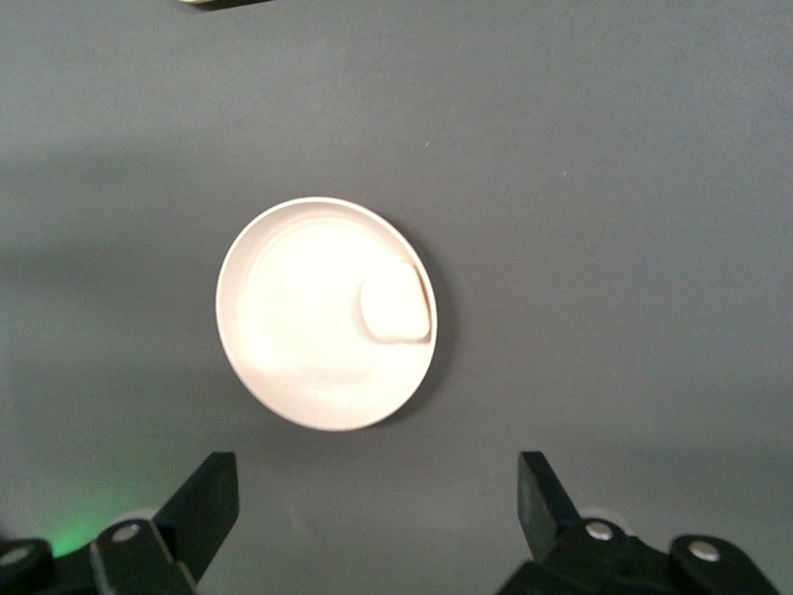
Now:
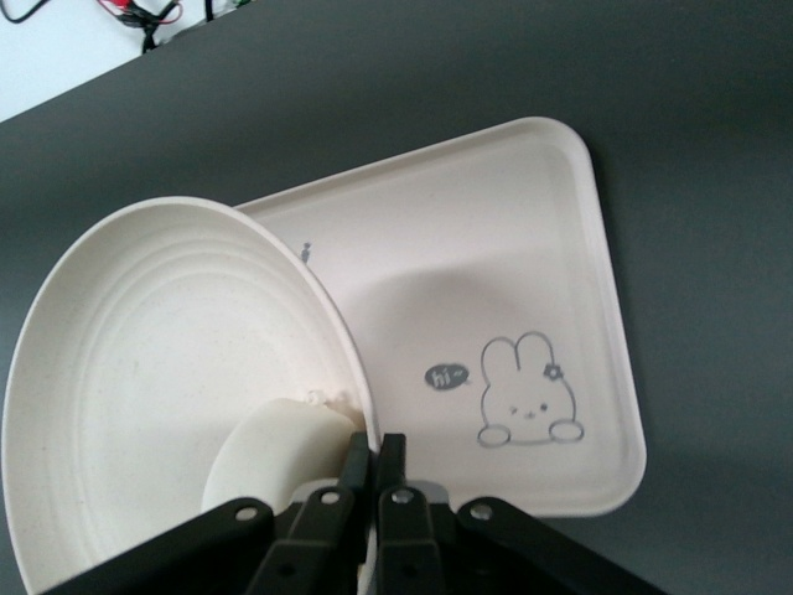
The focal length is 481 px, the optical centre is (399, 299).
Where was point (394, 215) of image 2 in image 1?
out of view
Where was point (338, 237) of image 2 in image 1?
out of view
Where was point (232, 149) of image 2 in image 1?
out of view
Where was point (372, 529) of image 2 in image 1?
on the gripper
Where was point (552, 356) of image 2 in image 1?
out of view
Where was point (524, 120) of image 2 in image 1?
out of view
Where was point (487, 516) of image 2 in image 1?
on the gripper
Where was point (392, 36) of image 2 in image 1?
out of view
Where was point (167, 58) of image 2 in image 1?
out of view
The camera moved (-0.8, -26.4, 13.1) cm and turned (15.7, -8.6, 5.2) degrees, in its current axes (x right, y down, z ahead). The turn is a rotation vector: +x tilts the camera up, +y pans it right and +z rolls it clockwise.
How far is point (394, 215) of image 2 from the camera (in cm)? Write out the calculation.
Same point in image 1: out of view, so can't triangulate
Depth by eye ≈ 31.0 cm
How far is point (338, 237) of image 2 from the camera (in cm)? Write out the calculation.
Same point in image 1: out of view, so can't triangulate
Depth by eye ≈ 32.4 cm
